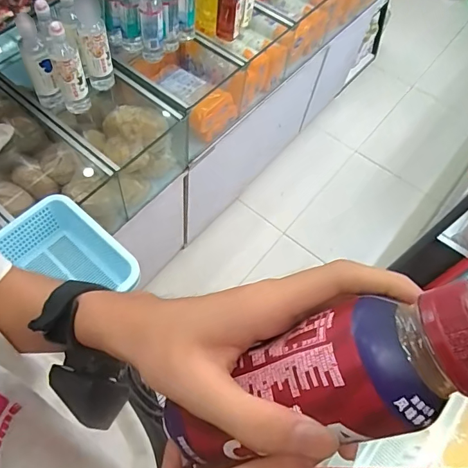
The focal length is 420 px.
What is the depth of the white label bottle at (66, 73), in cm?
98.7
